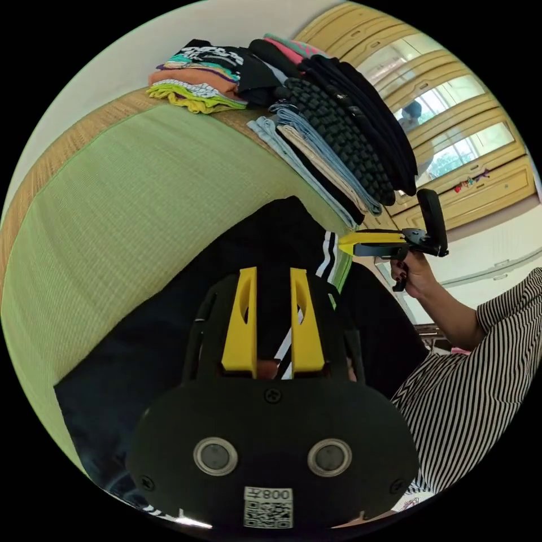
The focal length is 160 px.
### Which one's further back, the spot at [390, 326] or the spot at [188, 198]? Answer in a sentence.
My answer is the spot at [390, 326].

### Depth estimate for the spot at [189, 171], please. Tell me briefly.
24.3 cm or so.

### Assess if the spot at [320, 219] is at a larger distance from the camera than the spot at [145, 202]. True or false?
True

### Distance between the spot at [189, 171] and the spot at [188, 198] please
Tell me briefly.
Around 7.0 cm, point to point.

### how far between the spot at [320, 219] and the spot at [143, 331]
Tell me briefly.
Estimated: 40.7 cm.

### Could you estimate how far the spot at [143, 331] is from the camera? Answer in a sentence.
The camera is 15.3 cm from the spot at [143, 331].

